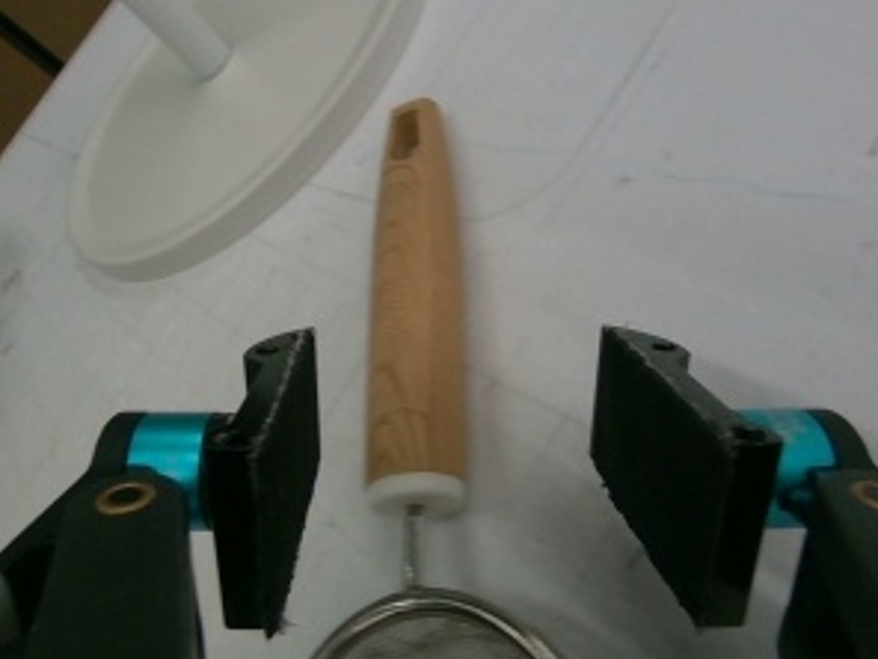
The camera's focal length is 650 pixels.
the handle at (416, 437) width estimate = 2.1 centimeters
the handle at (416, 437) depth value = 13.3 centimeters
